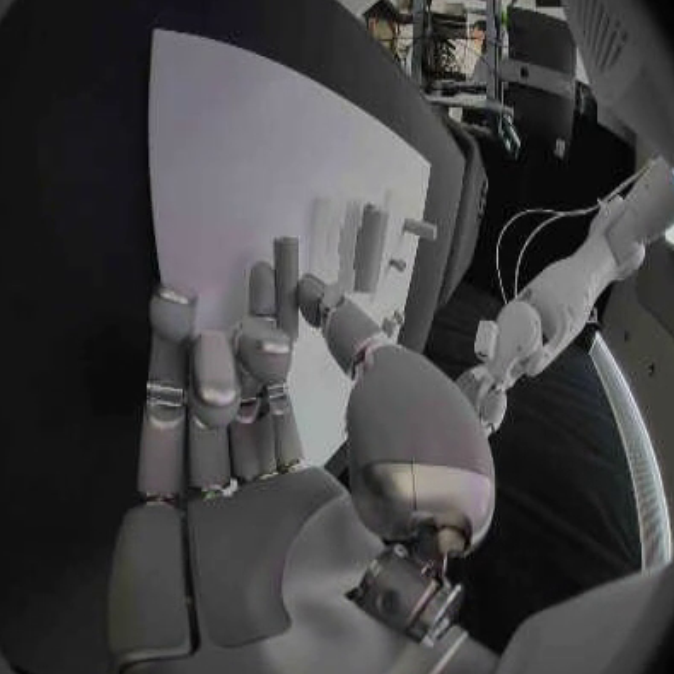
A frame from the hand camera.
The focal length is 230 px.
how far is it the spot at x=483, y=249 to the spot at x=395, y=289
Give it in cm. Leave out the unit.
339.8
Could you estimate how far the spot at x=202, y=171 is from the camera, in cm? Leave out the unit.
8.4
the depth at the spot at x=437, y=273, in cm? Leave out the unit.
58.5
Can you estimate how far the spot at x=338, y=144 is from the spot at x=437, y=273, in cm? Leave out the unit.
51.7
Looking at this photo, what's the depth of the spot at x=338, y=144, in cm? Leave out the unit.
14.5
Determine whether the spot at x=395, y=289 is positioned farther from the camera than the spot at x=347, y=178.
yes
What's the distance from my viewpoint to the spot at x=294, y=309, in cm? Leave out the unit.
12.4
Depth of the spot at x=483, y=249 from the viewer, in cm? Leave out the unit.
287.9
